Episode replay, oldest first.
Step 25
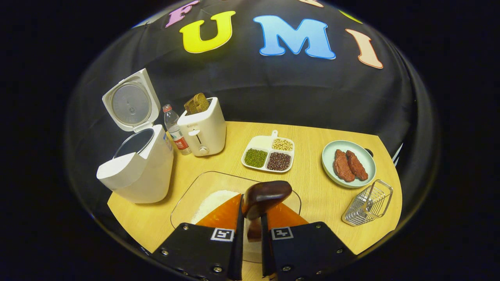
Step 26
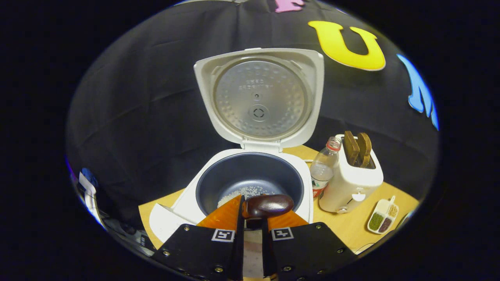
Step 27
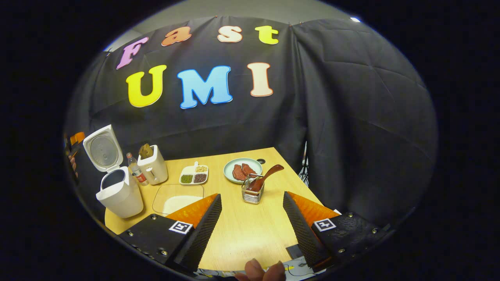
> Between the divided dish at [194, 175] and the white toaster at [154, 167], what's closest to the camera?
the white toaster
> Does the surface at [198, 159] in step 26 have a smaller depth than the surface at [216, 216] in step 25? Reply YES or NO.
NO
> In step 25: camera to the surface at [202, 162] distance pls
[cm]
roughly 42.0 centimetres
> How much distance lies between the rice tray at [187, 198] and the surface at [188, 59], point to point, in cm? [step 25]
roughly 73.3 centimetres
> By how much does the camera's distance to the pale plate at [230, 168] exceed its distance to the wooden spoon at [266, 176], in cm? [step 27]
roughly 22.7 centimetres
